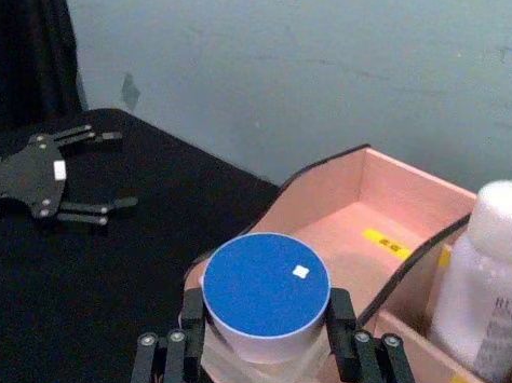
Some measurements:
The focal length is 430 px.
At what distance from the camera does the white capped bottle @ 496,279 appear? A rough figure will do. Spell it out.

twenty centimetres

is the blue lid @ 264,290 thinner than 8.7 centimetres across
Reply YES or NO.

YES

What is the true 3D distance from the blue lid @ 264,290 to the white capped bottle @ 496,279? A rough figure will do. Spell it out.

twelve centimetres

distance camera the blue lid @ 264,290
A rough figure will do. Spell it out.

fifteen centimetres

